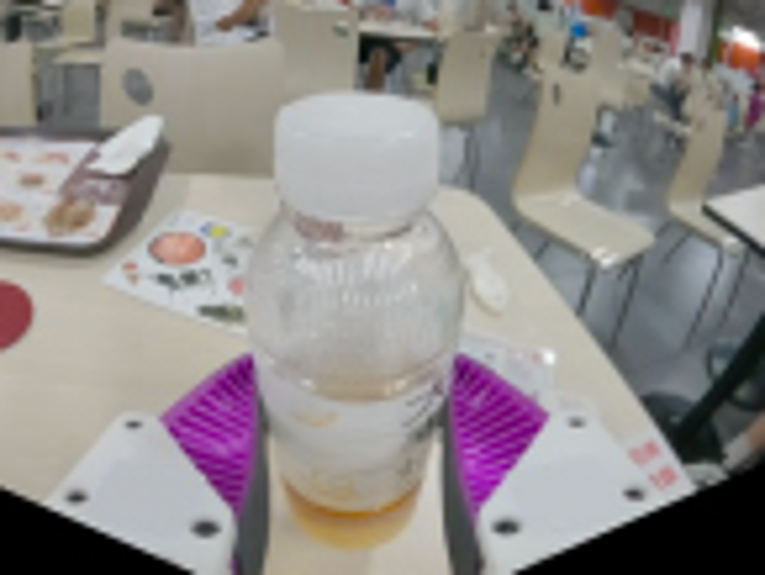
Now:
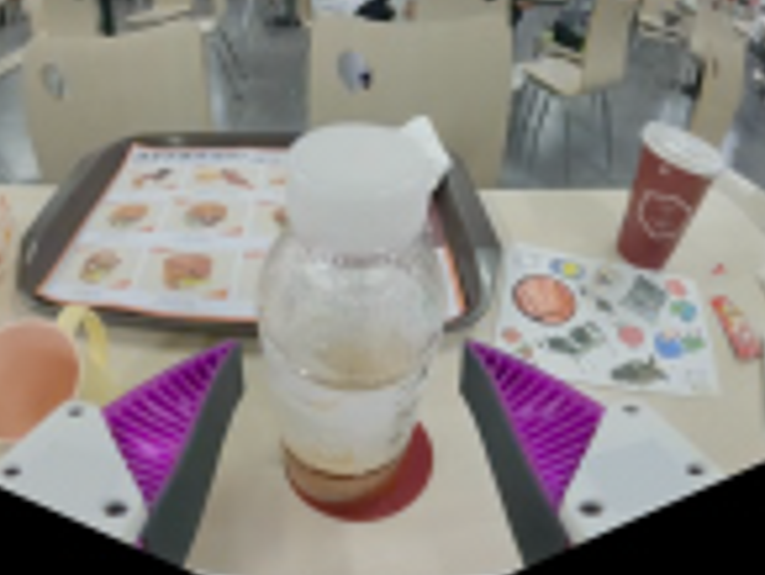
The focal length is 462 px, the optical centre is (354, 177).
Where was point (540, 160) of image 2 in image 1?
hidden
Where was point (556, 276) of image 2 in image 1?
[199, 235]
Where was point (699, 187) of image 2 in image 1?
hidden
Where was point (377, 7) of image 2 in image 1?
hidden
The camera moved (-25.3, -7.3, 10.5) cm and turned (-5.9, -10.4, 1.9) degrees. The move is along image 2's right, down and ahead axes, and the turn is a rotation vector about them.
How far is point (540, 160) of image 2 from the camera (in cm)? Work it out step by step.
Same point in image 1: hidden, so can't triangulate
Estimated depth ≈ 240.5 cm
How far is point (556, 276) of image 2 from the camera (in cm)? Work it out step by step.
Same point in image 1: (199, 235)
Lens distortion: too large to triangulate
Estimated depth ≈ 37.8 cm
